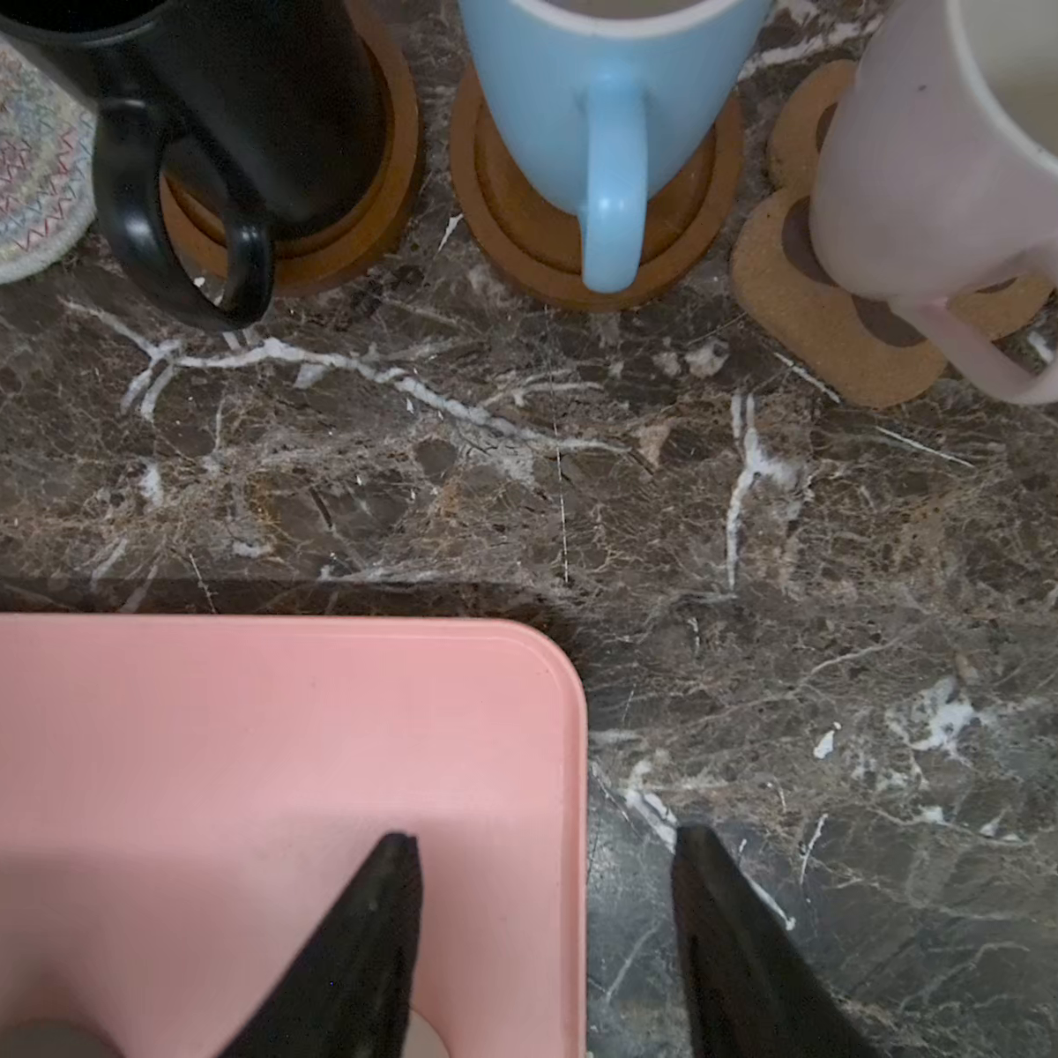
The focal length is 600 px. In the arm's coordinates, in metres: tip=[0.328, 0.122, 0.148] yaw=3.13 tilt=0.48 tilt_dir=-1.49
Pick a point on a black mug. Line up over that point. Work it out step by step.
Black mug: pixel (227, 90)
Spot straight below the gripper: (556, 675)
Offset right in the picture: about -0.082 m
Offset up in the picture: about 0.156 m
Picture right, in the arm's axes = (cos(yaw), sin(yaw)) = (cos(3.13), sin(3.13)) = (-1.000, 0.012)
Picture up, in the arm's axes = (-sin(yaw), cos(yaw)) = (-0.012, -1.000)
Move = offset right * picture right + offset up * picture up = -0.082 * (-1.000, 0.012) + 0.156 * (-0.012, -1.000) = (0.080, -0.157) m
Target = tip + move = (0.328, 0.122) + (0.080, -0.157) = (0.408, -0.035) m
Length of the move = sqrt(0.080^2 + (-0.157)^2) = 0.176 m
Lined up already (within 0.02 m)? 0.176 >= 0.02, so no
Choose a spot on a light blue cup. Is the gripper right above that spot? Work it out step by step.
Light blue cup: pixel (604, 90)
Spot straight below the gripper: (556, 675)
Offset right in the picture: about 0.012 m
Offset up in the picture: about 0.139 m
Picture right, in the arm's axes = (cos(yaw), sin(yaw)) = (cos(3.13), sin(3.13)) = (-1.000, 0.012)
Picture up, in the arm's axes = (-sin(yaw), cos(yaw)) = (-0.012, -1.000)
Move = offset right * picture right + offset up * picture up = 0.012 * (-1.000, 0.012) + 0.139 * (-0.012, -1.000) = (-0.014, -0.139) m
Target = tip + move = (0.328, 0.122) + (-0.014, -0.139) = (0.314, -0.017) m
Length of the move = sqrt((-0.014)^2 + (-0.139)^2) = 0.140 m
Lined up (within 0.02 m)? 0.140 >= 0.02, so no
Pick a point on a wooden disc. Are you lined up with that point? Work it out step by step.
Wooden disc: pixel (527, 236)
Spot straight below the gripper: (556, 675)
Offset right in the picture: about -0.011 m
Offset up in the picture: about 0.153 m
Picture right, in the arm's axes = (cos(yaw), sin(yaw)) = (cos(3.13), sin(3.13)) = (-1.000, 0.012)
Picture up, in the arm's axes = (-sin(yaw), cos(yaw)) = (-0.012, -1.000)
Move = offset right * picture right + offset up * picture up = -0.011 * (-1.000, 0.012) + 0.153 * (-0.012, -1.000) = (0.009, -0.153) m
Target = tip + move = (0.328, 0.122) + (0.009, -0.153) = (0.337, -0.031) m
Length of the move = sqrt(0.009^2 + (-0.153)^2) = 0.153 m
Lined up (within 0.02 m)? 0.153 >= 0.02, so no
